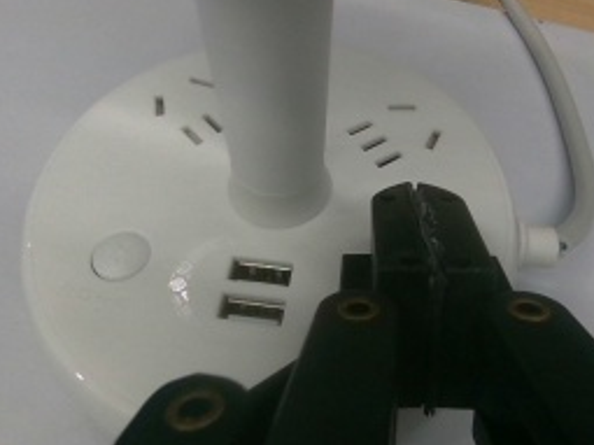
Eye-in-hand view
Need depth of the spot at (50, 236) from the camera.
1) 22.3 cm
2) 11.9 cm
2
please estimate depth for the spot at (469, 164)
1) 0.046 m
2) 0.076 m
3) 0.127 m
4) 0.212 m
3
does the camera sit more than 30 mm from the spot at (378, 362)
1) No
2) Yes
2
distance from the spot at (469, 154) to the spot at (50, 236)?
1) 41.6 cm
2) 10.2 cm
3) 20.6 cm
2
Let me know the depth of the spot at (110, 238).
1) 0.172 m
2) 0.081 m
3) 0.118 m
3
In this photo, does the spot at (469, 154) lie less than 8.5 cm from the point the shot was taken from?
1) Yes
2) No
2
